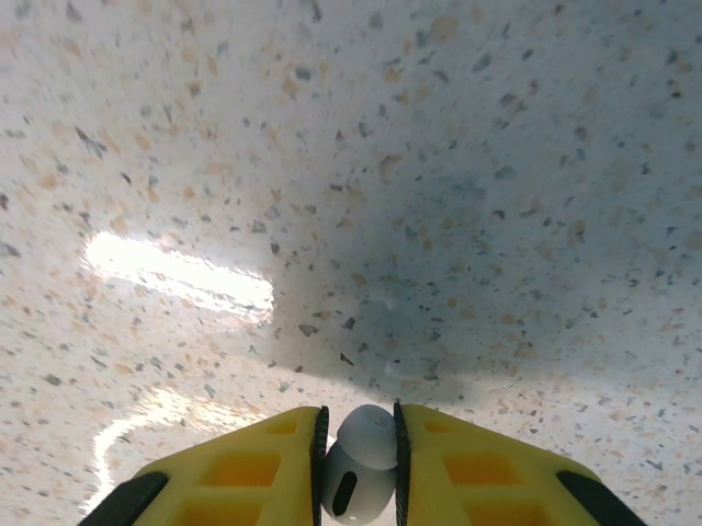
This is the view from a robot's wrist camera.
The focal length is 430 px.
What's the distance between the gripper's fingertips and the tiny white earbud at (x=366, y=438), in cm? 1.0 centimeters
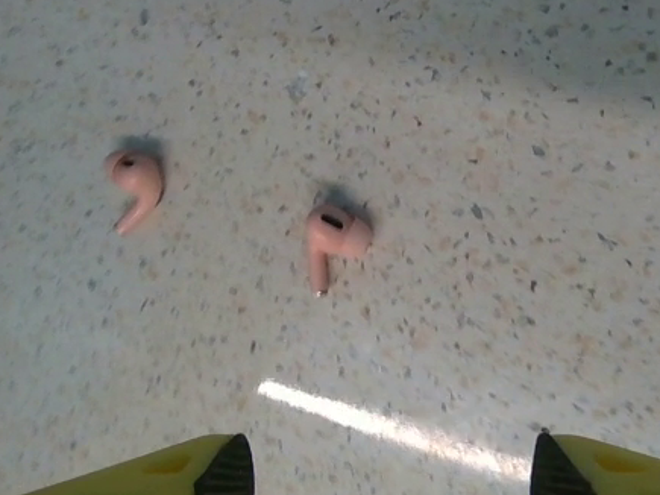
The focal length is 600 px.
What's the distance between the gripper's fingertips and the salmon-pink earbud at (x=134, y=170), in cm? 15.5 centimeters
